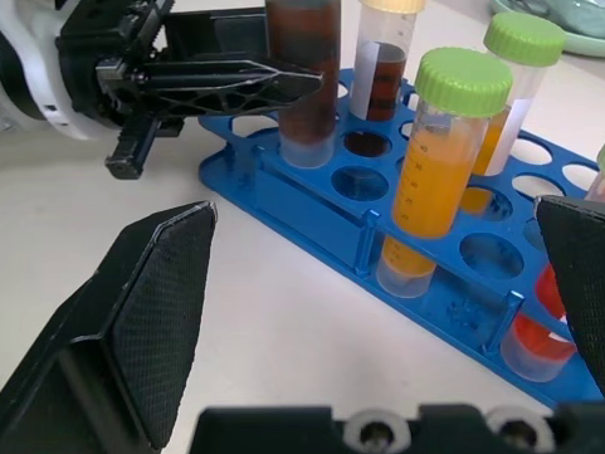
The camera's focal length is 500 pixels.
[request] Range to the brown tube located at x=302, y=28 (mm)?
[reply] 184 mm
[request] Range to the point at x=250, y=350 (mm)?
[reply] 221 mm
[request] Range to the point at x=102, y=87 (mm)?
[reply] 205 mm
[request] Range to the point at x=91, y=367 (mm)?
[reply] 63 mm
